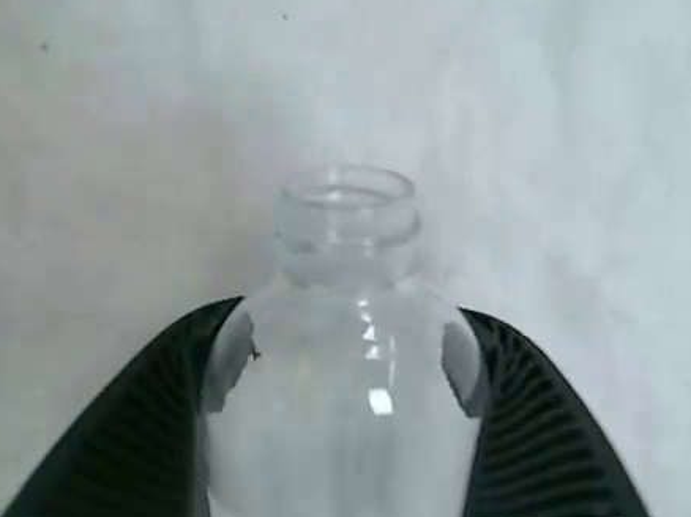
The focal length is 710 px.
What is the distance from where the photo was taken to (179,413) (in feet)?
0.350

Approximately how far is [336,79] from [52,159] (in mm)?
58

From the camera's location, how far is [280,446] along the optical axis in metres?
0.144

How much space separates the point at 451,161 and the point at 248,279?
4.8cm

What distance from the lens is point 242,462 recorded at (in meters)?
0.143

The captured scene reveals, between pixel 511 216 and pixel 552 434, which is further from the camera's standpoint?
pixel 511 216

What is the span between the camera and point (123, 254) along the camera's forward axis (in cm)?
14.5

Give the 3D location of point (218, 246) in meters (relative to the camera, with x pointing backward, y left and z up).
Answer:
(-0.145, 0.026, 0.002)

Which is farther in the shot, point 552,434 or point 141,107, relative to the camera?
point 141,107

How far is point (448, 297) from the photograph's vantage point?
0.477 feet

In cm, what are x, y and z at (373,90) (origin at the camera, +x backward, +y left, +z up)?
(-14.0, -0.5, 3.3)

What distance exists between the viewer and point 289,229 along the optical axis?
141 mm

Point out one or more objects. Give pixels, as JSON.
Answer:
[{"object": "clear bottle", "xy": [346, 390]}]

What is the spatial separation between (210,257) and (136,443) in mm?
53

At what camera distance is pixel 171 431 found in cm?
10.3

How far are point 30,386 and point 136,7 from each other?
0.080m

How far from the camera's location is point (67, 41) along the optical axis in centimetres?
13.7
